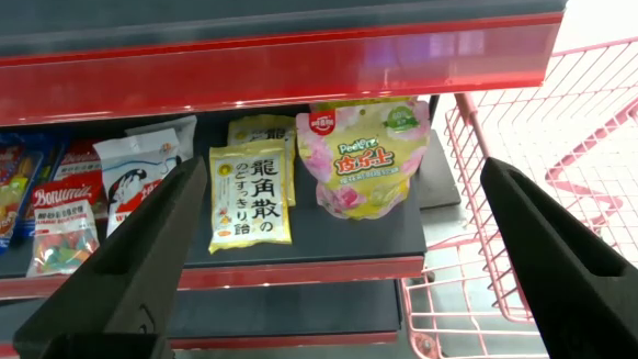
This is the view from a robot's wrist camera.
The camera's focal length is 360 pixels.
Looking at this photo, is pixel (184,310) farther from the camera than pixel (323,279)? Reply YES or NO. YES
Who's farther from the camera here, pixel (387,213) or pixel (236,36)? pixel (387,213)
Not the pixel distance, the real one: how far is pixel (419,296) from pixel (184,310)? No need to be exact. 61 centimetres
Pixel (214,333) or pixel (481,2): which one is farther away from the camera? pixel (214,333)
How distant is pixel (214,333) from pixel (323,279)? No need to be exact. 47 centimetres
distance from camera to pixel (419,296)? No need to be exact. 94 centimetres
